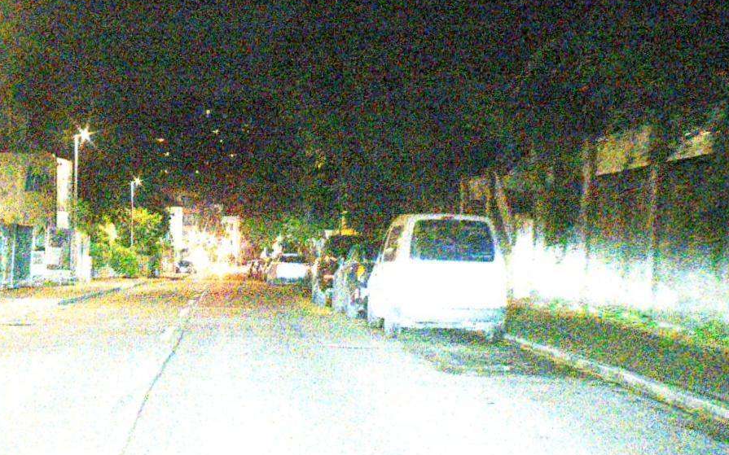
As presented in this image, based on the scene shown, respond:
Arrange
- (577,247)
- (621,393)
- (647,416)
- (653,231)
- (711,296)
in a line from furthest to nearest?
(577,247) → (653,231) → (711,296) → (621,393) → (647,416)

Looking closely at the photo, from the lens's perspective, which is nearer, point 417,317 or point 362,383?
point 362,383

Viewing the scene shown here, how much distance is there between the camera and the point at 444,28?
29.6 meters

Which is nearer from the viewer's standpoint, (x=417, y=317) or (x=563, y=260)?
(x=417, y=317)

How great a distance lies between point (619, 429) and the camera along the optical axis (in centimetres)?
1031

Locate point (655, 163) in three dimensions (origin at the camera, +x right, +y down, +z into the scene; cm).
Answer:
(403, -85, 1869)

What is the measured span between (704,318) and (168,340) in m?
7.23

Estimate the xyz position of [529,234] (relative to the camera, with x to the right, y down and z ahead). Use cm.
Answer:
(371, 15, 3008)

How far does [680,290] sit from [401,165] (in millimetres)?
20252

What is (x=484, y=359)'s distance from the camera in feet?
51.9

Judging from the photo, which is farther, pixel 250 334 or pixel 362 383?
pixel 250 334

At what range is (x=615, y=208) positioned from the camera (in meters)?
22.7

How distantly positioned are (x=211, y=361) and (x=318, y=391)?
115 inches

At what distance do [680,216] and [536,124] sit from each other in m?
7.20

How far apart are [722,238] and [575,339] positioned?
2.26 metres

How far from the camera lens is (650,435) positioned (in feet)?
33.0

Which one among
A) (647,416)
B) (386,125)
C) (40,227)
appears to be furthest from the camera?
(40,227)

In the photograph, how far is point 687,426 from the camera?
1047 centimetres

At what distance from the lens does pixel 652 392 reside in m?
13.0

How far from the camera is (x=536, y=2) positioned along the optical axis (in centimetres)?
2615

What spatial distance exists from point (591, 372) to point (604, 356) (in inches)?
27.4

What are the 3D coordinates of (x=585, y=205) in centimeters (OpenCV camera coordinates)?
(405, -39, 2458)

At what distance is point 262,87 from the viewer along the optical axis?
7155 centimetres
